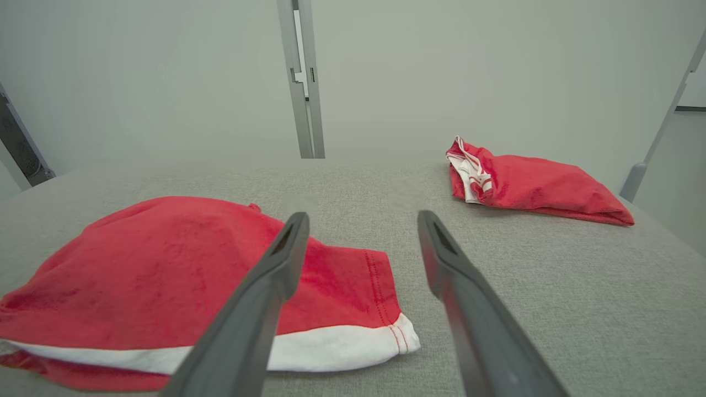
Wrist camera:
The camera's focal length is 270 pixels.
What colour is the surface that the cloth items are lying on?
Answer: The surface is grey.
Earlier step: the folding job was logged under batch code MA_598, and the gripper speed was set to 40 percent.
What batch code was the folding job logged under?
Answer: The folding job was logged under batch code MA_598.
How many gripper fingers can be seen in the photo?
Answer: Two fingers
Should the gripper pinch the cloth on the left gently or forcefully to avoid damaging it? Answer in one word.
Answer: Gently
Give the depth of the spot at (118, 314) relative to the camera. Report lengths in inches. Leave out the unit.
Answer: 7.3
